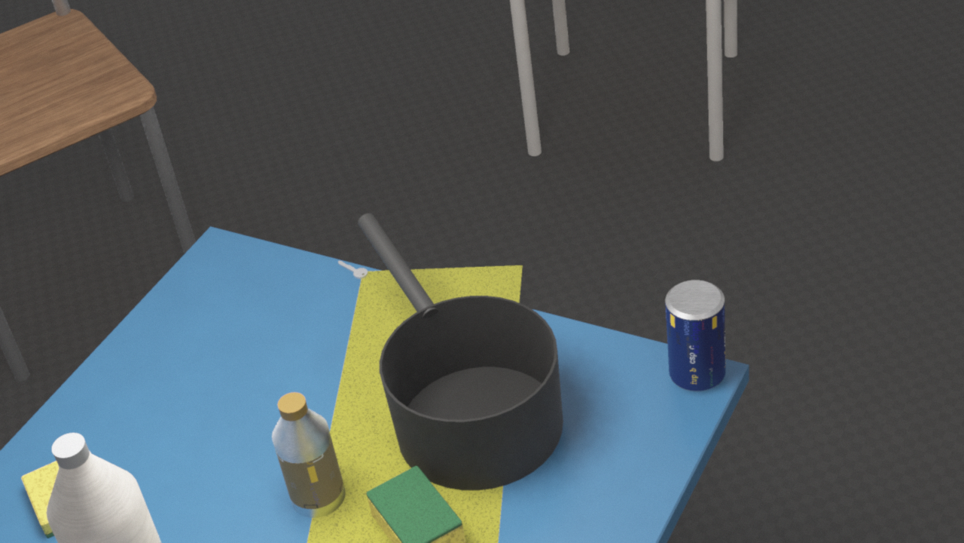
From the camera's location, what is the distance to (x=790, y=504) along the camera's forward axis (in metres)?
2.400

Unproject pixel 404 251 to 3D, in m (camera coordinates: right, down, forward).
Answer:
(-0.154, -0.039, 2.986)

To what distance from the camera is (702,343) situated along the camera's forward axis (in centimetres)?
170.0

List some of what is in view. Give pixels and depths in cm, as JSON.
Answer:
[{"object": "bottle", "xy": [307, 458], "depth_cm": 161.8}, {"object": "pot", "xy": [468, 381], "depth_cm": 180.6}]

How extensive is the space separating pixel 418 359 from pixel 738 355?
1.031 m

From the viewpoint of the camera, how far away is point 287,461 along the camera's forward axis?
162.3 centimetres

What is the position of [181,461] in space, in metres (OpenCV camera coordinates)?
(-0.353, 0.222, 1.770)

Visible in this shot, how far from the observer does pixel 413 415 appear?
64.10 inches

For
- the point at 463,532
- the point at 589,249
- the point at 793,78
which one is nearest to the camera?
the point at 463,532

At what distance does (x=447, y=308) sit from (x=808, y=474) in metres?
0.932

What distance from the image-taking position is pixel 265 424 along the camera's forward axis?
1799 millimetres

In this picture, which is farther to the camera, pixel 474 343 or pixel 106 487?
pixel 474 343

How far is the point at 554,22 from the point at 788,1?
0.563 m

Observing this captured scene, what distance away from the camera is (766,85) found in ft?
10.715

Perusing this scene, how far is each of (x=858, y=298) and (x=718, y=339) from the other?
1.107 metres

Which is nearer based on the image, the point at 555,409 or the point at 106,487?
the point at 106,487

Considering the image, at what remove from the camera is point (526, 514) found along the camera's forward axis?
1648 millimetres

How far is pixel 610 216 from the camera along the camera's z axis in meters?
2.992
